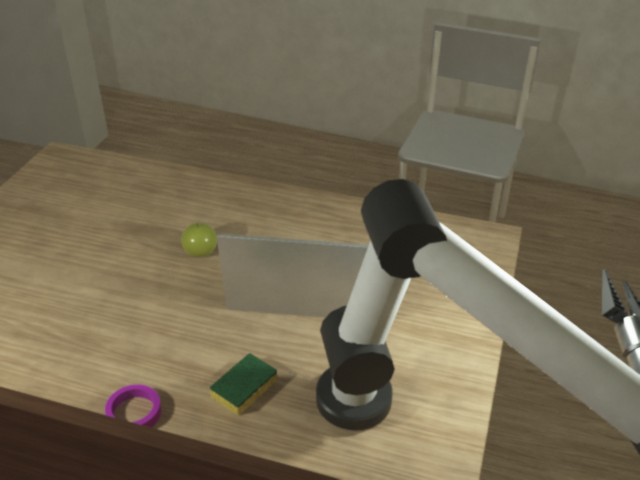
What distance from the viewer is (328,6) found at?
360.6 centimetres

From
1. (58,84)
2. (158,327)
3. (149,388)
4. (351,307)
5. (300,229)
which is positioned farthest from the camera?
(58,84)

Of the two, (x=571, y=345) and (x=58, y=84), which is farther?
(x=58, y=84)

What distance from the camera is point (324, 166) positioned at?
377.6 centimetres

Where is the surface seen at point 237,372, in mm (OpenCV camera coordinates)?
(-157, 252, 1451)

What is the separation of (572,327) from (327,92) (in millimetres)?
2917

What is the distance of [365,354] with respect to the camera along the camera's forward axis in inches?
50.11

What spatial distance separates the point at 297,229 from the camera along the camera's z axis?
184.5cm

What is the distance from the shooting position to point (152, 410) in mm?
1385

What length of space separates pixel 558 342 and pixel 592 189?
272.5 cm

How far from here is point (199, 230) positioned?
5.644 feet

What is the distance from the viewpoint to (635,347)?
47.68 inches

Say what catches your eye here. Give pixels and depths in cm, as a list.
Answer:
- sponge (243,383): 143.0 cm

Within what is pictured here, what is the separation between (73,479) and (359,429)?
63.9cm

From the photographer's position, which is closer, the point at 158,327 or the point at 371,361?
the point at 371,361

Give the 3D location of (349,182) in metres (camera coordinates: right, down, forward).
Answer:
(0.142, -0.277, 3.668)

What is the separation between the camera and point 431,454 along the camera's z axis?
134.3 cm

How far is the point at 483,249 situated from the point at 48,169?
116.0 centimetres
